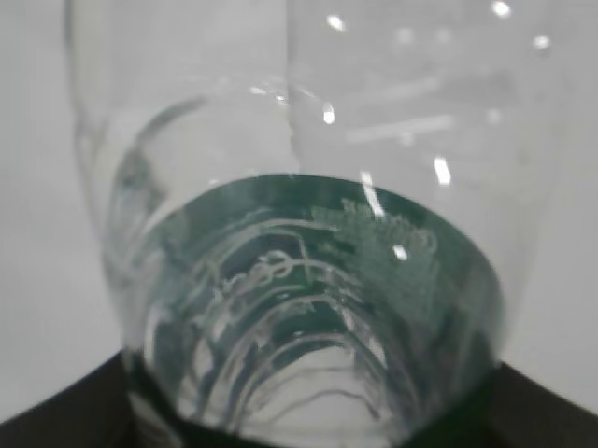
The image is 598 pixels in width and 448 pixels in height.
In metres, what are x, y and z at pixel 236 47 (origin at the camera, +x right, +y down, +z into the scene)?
(-0.048, -0.119, 0.343)

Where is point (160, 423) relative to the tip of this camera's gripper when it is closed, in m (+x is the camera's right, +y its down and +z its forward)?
(-0.022, 0.011, -0.044)

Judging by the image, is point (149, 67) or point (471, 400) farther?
point (149, 67)

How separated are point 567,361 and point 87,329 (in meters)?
0.364

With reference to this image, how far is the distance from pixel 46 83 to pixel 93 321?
0.196 meters

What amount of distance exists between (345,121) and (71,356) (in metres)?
0.260

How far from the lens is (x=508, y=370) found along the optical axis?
0.080 meters

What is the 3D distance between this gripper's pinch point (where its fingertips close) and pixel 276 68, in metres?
0.258

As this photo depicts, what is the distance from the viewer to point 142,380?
0.077 m

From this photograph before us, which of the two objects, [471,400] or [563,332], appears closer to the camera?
[471,400]

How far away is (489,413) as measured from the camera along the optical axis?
0.217 feet

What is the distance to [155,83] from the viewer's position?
35.3cm

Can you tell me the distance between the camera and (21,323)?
12.05 inches

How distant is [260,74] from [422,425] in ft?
0.974

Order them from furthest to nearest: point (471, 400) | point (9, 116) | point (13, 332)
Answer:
1. point (9, 116)
2. point (13, 332)
3. point (471, 400)

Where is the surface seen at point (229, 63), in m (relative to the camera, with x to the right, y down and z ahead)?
(-0.054, -0.109, 0.346)

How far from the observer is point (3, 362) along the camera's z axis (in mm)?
289

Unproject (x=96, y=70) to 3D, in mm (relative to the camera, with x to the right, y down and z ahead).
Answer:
(-158, -106, 357)

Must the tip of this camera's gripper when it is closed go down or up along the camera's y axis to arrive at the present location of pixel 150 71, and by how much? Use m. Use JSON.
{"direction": "up", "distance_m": 0.129}

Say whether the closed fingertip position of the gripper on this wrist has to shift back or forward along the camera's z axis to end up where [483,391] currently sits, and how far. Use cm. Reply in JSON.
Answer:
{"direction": "back", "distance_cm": 4.6}

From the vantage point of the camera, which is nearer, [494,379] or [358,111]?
[494,379]

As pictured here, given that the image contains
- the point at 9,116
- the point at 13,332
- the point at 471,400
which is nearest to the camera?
the point at 471,400

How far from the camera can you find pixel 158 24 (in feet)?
1.126

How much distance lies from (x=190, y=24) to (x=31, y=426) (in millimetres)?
327

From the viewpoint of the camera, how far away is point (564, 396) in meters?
0.346

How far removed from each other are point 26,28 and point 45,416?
0.400 meters

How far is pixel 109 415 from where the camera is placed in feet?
0.214
